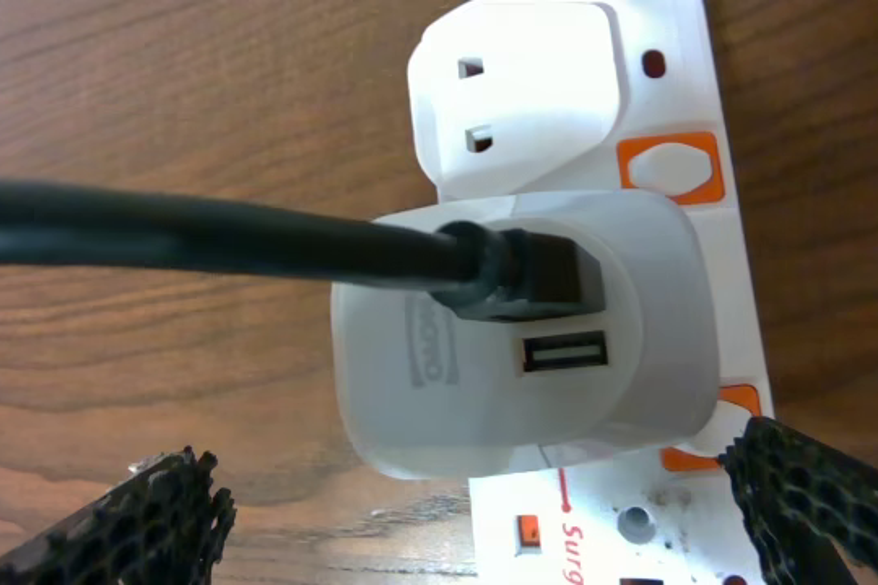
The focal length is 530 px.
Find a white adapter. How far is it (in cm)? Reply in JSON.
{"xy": [477, 398], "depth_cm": 8.5}
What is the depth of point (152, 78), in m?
0.199
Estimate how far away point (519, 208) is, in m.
0.090
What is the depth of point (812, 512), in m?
0.068
